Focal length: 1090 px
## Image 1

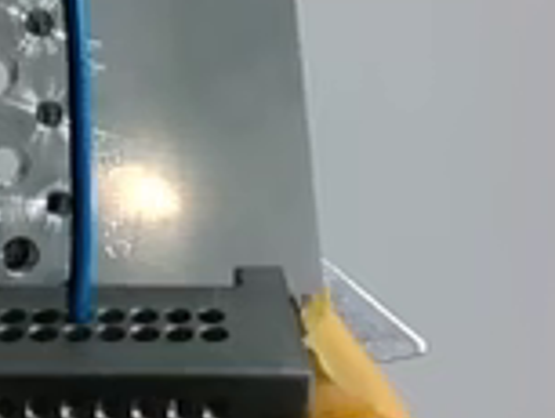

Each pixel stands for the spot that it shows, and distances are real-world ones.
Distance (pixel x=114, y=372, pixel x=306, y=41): 17.9 cm
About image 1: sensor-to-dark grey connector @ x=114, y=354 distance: 11.2 cm
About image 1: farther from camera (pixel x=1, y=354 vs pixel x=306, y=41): pixel x=306, y=41
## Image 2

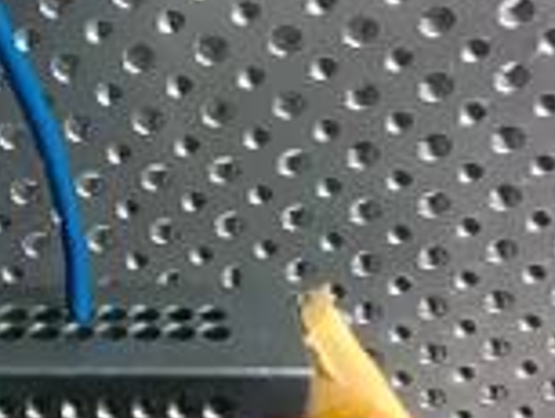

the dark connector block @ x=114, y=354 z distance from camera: 11.3 cm
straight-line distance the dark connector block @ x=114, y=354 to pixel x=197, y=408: 1.0 cm
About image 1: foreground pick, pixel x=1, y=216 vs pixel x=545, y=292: pixel x=1, y=216
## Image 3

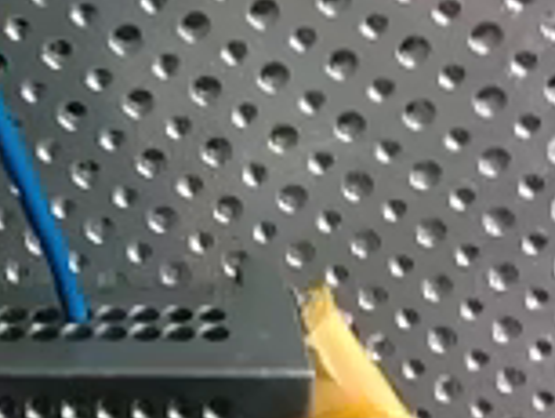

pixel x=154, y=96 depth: 32.3 cm
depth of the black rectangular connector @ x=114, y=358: 11.3 cm
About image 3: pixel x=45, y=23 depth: 30.9 cm
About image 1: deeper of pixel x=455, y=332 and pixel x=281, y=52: pixel x=455, y=332
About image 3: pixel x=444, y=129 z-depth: 33.8 cm
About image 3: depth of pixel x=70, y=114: 32.8 cm
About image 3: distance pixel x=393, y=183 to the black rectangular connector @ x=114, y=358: 23.9 cm
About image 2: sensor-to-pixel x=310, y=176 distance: 32.9 cm
